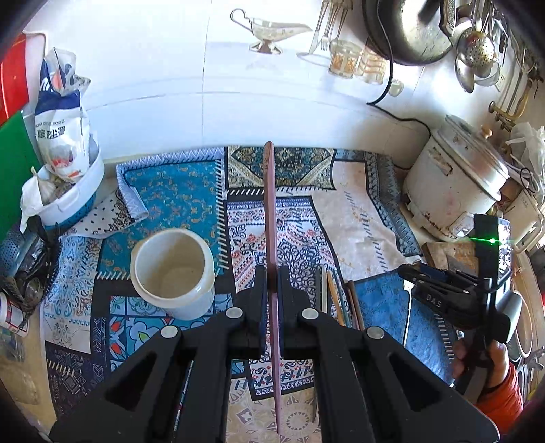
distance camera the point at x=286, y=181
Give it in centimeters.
44.3cm
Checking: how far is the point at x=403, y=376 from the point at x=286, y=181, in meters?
0.421m
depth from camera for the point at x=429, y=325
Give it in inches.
10.9in
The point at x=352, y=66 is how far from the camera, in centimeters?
29.3cm
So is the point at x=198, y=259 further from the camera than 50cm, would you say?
No
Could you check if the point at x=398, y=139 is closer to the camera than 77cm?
Yes
